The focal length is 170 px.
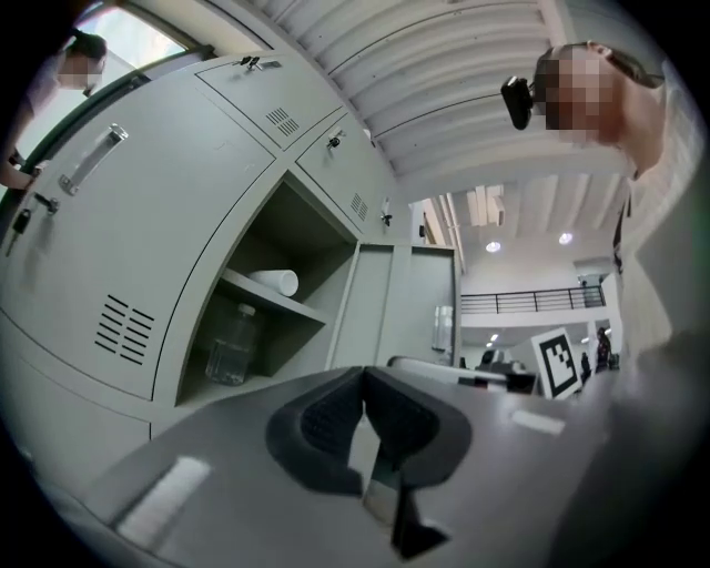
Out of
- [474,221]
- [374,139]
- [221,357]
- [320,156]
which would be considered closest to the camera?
[221,357]

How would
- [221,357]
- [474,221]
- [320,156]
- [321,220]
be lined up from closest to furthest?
[221,357] → [320,156] → [321,220] → [474,221]

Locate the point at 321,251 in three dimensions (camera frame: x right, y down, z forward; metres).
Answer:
(-0.124, -0.117, 0.575)

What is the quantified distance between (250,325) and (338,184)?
39.9 cm

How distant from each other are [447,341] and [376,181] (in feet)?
1.846

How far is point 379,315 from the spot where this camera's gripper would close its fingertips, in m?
0.244

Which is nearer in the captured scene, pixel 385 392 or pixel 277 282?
pixel 385 392

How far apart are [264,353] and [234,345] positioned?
240 millimetres

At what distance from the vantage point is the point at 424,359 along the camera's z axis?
0.945 feet

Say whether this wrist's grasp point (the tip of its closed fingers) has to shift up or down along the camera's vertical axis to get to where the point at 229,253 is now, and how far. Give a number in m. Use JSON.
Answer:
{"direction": "up", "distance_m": 0.098}

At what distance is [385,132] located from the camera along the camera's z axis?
1.186 meters

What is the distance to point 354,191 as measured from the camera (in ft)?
1.439

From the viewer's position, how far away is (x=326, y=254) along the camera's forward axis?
1.792 ft

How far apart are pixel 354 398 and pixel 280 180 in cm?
35.8

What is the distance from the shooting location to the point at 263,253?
61.0 centimetres

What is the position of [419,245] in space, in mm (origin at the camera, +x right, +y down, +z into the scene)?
(155, -95, 390)

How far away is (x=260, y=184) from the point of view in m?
0.233

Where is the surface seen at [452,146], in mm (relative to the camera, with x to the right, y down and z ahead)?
(837, -1207, 1103)

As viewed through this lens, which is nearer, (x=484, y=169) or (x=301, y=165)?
(x=301, y=165)

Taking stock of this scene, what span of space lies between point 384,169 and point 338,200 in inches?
15.67

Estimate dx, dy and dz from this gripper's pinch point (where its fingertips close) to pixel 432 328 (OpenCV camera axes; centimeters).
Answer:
(14.2, 3.5, 20.1)

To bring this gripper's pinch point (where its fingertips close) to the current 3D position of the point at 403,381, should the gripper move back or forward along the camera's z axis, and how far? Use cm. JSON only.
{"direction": "back", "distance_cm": 2.9}

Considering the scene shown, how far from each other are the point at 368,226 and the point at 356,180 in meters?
0.147

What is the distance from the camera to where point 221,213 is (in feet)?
0.619

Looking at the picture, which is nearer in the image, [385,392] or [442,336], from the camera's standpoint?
[385,392]

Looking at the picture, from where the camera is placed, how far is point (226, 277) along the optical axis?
0.235 meters

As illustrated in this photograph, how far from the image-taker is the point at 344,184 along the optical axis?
40.6 cm
